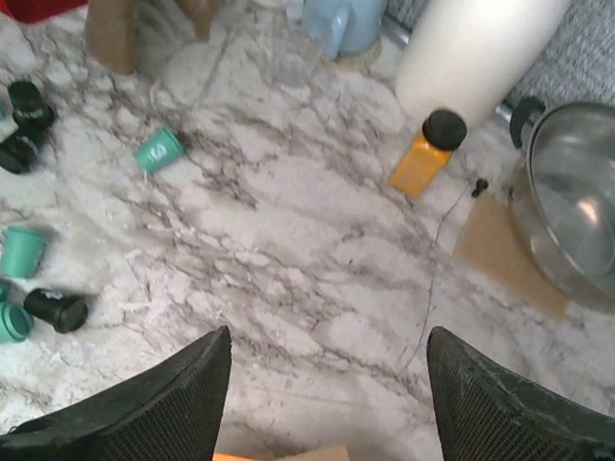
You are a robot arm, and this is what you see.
If you push the capsules at (23, 251) toward the centre of the photo, on which side of it are you, left or right?
A: left
B: right

A

To get rid of the capsules at (23, 251) with a single half-width crop, which side should I cut away, left or right?
A: left
B: right

A

